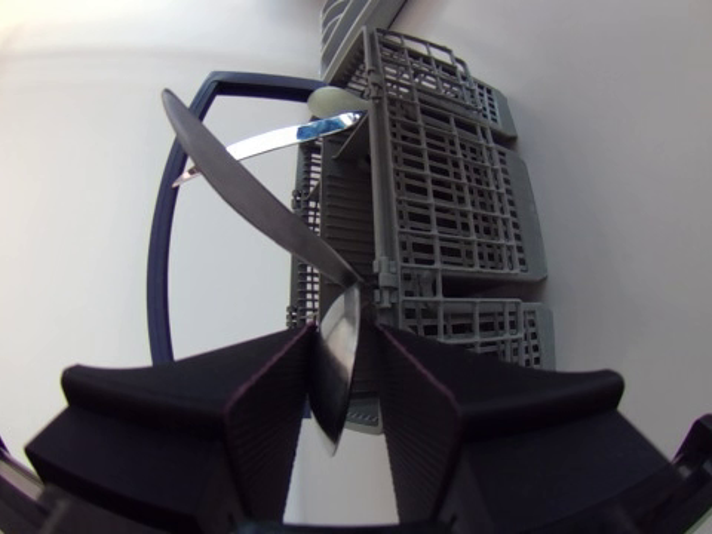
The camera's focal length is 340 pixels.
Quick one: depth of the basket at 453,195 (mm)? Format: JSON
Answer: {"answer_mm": 160}
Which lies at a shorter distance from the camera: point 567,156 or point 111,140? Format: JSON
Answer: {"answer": "point 567,156"}
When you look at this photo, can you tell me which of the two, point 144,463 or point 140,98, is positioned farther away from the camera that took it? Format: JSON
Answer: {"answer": "point 140,98"}
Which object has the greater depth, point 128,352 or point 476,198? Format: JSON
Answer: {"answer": "point 128,352"}
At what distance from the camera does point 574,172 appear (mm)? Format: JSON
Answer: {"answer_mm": 163}
